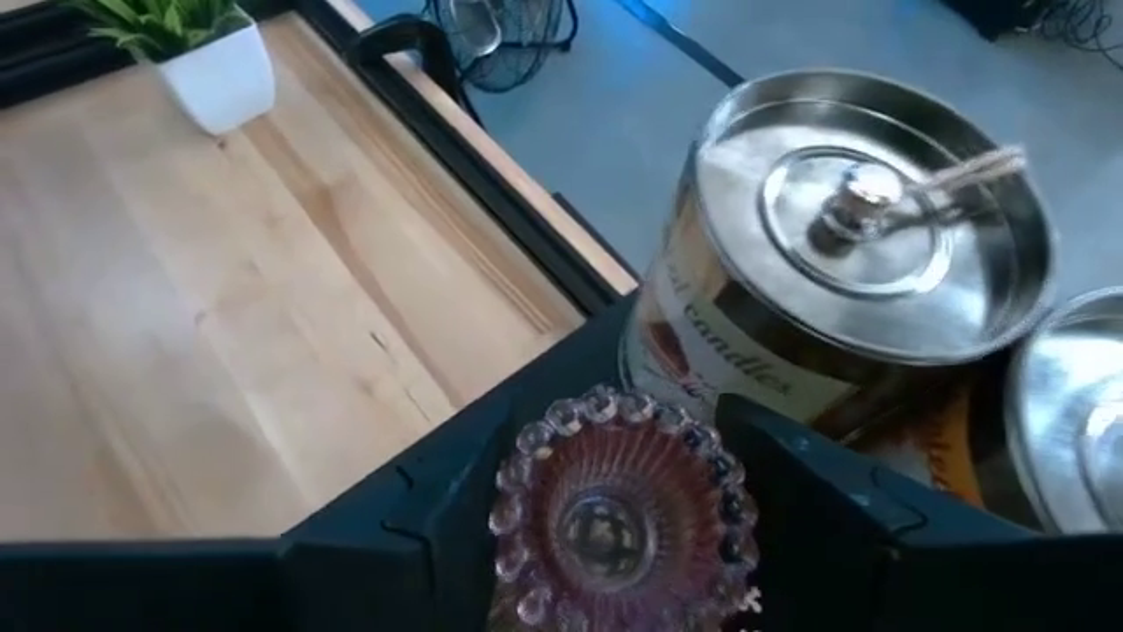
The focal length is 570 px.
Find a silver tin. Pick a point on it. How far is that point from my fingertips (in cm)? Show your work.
Where the fingertips would meet: at (626, 414), depth ≈ 10.9 cm
Silver tin: at (813, 313), depth ≈ 10.7 cm
Forward = object depth − fingertip depth = 10.7 − 10.9 = -0.2 cm
Right of the fingertips ≈ 3.5 cm
Down from the fingertips ≈ -1.9 cm
Total distance = √(forward² + right² + down²) = √((-0.2)² + 3.5² + (-1.9)²) = 4.0 cm
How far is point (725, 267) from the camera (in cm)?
11.1
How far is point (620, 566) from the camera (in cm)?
8.6
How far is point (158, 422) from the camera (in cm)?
30.3
